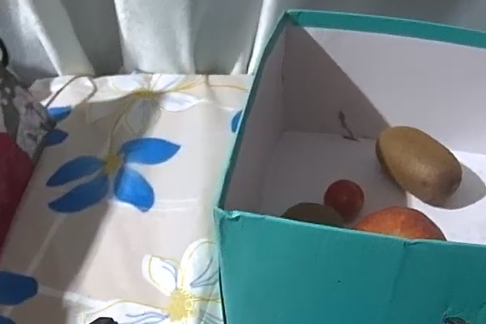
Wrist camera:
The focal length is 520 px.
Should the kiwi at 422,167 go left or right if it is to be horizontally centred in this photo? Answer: Left.
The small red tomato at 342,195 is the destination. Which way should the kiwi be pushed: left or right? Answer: Left.
